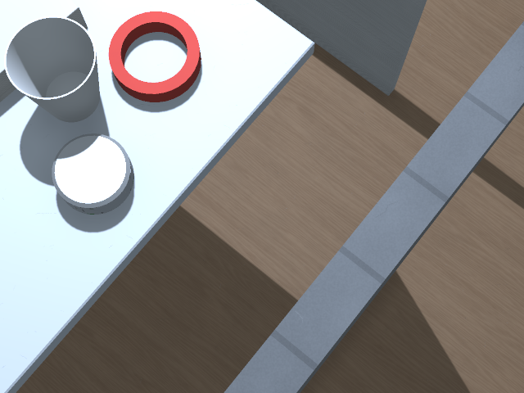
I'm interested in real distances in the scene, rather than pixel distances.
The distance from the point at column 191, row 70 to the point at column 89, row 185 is 17 cm.
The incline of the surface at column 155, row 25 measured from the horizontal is 88 degrees.
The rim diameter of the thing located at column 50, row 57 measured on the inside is 9 cm.
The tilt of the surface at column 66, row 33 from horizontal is 81 degrees.
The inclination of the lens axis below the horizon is 74 degrees.
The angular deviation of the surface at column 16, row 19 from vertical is 90 degrees.
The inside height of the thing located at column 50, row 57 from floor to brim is 10 cm.
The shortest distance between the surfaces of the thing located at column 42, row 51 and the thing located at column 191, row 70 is 2 cm.
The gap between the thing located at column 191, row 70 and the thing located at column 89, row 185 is 6 cm.
